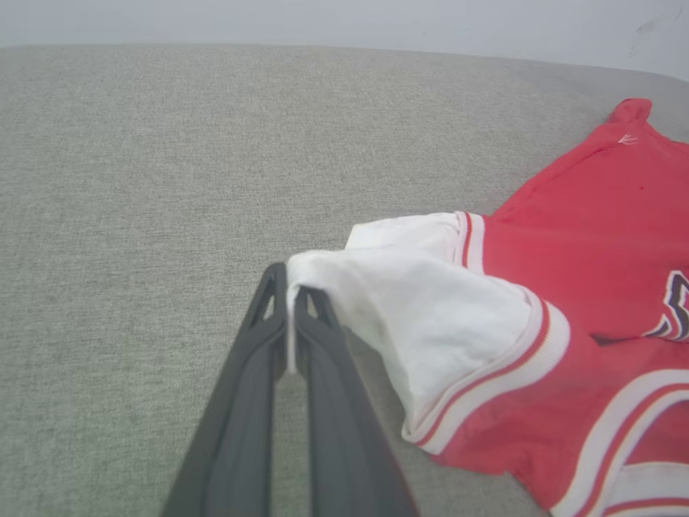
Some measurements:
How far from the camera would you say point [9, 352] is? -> 13.5 cm.
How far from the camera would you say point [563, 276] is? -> 20.0 cm.
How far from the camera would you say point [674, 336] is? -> 19.8 cm.
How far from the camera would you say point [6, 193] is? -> 18.0 cm.
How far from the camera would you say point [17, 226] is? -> 16.9 cm.
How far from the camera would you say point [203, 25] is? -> 47.3 cm.
